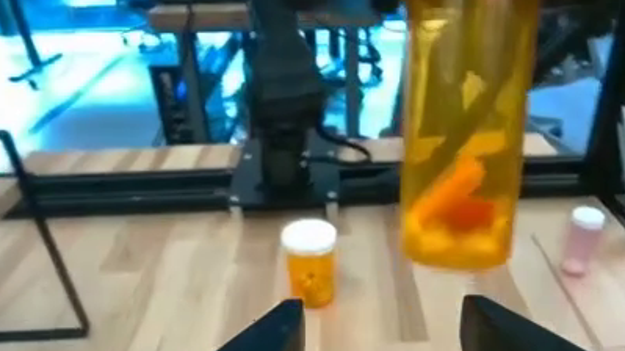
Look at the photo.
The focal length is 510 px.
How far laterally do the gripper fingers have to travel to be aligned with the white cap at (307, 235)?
0.035 m to the left or so.
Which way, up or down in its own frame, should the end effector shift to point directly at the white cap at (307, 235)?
It's down.
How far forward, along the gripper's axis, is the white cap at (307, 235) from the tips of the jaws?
Roughly 0.301 m.
